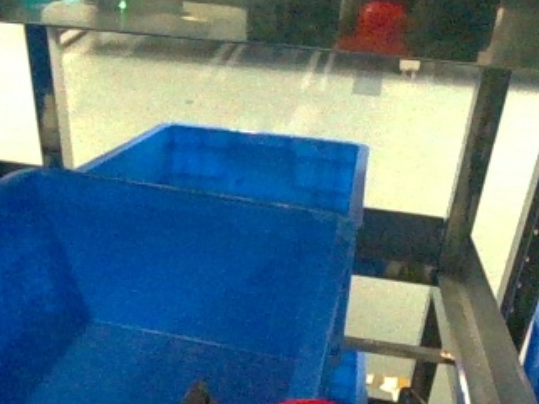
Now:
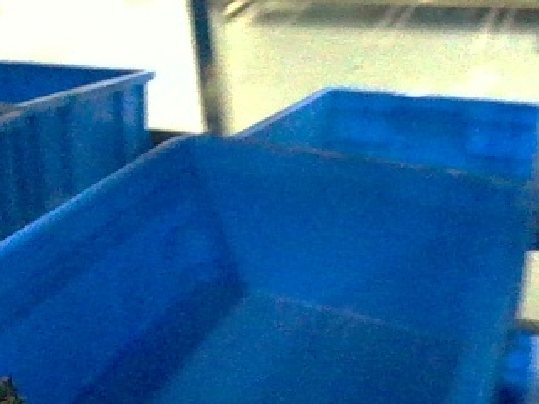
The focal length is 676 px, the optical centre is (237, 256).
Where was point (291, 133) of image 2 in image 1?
[131, 166]
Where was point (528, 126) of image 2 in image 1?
[348, 163]
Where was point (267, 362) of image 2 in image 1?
[114, 390]
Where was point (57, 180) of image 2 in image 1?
out of view
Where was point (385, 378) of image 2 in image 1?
[226, 397]
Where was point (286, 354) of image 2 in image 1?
[132, 380]
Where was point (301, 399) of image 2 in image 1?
out of view
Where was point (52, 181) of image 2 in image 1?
out of view
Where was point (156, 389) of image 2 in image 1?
out of view
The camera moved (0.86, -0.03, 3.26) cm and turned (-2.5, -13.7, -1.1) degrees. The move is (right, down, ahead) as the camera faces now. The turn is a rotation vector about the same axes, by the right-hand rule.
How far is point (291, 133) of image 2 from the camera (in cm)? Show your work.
In image 1: (131, 166)
Lens distortion: small
With the camera's turn undone = (131, 166) rotated by (2.5, 13.7, 1.1) degrees = (296, 136)
Shift in x = 296 − 291 = 5 px, too small to triangulate
Depth ≈ 88.4 cm
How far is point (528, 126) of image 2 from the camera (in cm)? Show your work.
In image 1: (348, 163)
Lens distortion: small
With the camera's turn undone = (348, 163) rotated by (2.5, 13.7, 1.1) degrees = (528, 129)
Shift in y = 129 − 126 = 3 px, too small to triangulate
Depth ≈ 91.5 cm
